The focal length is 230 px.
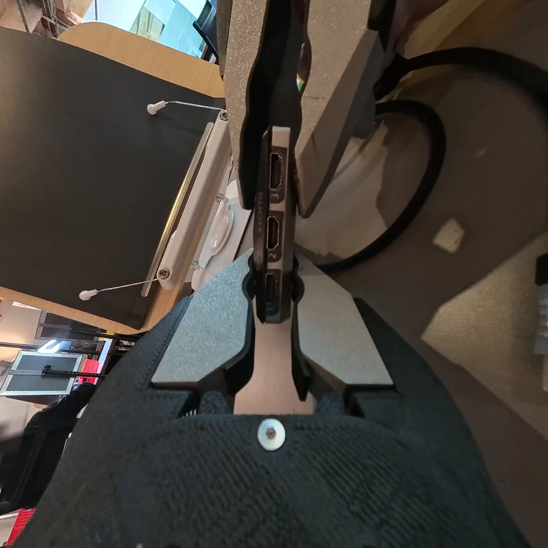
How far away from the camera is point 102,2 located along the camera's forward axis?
4.44 meters

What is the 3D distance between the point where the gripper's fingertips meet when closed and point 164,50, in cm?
32.1

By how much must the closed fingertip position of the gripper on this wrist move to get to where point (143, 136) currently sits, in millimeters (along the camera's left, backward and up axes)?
(153, -117, 147)

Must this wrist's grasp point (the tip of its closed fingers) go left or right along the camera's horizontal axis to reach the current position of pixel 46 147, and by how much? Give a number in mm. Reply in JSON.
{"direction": "left", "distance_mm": 259}

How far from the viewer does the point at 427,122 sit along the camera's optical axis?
15.5cm

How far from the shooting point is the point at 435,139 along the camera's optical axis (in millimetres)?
146

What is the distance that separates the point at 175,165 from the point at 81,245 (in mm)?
136

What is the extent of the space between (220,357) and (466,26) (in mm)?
258

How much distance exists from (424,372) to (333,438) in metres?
0.04

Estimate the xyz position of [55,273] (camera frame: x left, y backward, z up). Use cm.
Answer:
(23.5, -24.8, 0.0)

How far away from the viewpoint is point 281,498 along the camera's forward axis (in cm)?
4.1

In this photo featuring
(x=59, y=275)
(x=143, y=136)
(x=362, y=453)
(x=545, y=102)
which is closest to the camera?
(x=362, y=453)

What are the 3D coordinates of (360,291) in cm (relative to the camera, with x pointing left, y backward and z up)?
(-5.9, -15.8, -1.2)

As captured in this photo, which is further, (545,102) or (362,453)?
(545,102)

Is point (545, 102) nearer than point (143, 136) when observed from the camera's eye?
Yes

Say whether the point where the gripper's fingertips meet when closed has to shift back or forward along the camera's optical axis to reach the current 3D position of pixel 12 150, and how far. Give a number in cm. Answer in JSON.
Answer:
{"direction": "forward", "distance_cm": 10.8}

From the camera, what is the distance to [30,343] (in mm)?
4920

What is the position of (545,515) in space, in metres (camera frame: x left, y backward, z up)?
(-0.089, -0.076, -0.080)

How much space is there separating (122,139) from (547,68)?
0.35m

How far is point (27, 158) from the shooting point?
0.854 ft

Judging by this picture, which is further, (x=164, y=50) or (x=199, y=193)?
(x=164, y=50)

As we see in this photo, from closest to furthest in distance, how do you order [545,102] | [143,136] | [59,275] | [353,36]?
[353,36] < [545,102] < [59,275] < [143,136]

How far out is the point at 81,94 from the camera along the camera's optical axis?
0.27 meters

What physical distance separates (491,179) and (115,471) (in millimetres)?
181

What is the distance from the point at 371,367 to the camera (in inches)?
2.67

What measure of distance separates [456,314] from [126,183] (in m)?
0.32

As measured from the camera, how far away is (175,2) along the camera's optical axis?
15.409 feet
